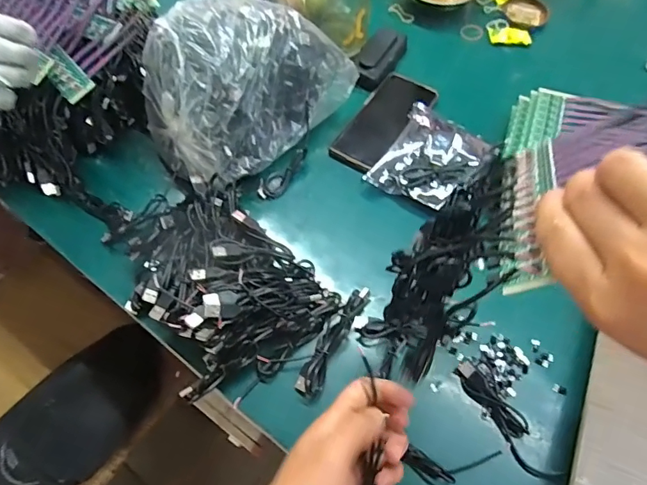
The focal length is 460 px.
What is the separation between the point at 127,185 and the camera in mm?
554

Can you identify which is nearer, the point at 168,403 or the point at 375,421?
the point at 375,421

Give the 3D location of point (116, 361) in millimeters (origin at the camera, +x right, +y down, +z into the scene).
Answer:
(-277, 160, 591)

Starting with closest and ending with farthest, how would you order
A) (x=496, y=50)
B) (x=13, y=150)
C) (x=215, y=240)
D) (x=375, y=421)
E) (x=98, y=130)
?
(x=375, y=421) < (x=215, y=240) < (x=13, y=150) < (x=98, y=130) < (x=496, y=50)

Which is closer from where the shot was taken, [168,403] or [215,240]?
[215,240]

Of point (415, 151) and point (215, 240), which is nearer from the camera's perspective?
point (215, 240)

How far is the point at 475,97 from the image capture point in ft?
2.08

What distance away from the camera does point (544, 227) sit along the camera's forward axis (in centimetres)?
21.7

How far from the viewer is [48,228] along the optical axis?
534 mm

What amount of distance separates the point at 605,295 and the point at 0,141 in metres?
0.58

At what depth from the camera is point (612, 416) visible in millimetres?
391

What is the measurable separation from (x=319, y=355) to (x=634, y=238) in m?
0.29

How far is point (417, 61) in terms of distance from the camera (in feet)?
2.19

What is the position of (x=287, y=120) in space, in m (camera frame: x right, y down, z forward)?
(-0.044, -0.145, 0.569)

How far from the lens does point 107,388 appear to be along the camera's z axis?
0.58 metres

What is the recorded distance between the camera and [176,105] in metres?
0.49

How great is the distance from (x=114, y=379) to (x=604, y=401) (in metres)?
0.56

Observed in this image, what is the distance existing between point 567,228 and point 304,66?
15.73 inches

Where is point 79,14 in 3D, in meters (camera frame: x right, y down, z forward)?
(-0.265, -0.244, 0.514)

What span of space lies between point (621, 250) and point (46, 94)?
54.0 cm

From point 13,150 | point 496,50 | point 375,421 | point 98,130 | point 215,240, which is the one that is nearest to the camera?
point 375,421

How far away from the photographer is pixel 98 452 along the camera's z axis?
56.6cm

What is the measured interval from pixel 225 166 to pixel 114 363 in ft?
1.01
